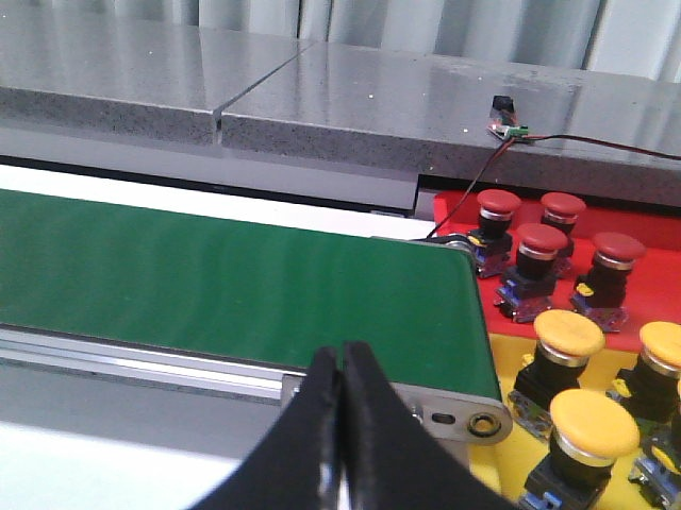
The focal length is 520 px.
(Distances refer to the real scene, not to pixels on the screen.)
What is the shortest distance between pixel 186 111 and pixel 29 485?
395mm

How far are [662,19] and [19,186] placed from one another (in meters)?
1.140

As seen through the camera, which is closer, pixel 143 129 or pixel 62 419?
pixel 62 419

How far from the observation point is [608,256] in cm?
39.2

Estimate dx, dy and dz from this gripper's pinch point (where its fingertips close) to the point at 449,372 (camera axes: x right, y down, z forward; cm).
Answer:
(5.4, 3.4, 15.1)

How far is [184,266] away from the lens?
0.336 m

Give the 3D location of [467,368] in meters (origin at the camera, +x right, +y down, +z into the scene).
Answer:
(0.065, 0.065, 0.272)

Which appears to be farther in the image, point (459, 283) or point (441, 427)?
point (459, 283)

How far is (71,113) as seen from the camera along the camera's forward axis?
0.584 m

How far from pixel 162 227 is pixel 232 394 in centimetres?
16.0

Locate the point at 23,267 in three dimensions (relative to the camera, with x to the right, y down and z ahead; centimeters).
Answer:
(-19.5, 1.4, 32.0)

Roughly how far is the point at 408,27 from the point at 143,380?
995 millimetres

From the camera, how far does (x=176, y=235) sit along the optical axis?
36.9cm

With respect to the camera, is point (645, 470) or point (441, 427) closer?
point (441, 427)

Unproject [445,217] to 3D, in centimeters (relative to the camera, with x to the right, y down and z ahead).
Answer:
(10.5, -2.7, 53.7)

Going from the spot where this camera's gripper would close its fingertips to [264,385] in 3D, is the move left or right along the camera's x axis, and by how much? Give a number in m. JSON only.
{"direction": "left", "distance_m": 0.041}

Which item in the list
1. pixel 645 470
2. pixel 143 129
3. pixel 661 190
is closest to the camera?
pixel 645 470

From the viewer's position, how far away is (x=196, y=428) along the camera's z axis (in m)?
0.309

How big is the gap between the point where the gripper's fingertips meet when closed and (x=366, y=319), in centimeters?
18.6

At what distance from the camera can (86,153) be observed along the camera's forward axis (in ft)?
2.042

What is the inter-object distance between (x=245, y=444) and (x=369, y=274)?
0.128 m

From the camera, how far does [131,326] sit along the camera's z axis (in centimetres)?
27.9

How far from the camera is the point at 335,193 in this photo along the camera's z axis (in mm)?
601

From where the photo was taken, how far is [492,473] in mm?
270

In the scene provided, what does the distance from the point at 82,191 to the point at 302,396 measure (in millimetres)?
584

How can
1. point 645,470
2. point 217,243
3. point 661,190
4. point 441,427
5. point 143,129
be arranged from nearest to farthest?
point 441,427, point 645,470, point 217,243, point 661,190, point 143,129

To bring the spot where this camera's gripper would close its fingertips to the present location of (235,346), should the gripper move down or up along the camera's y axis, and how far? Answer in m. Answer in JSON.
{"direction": "down", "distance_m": 0.022}
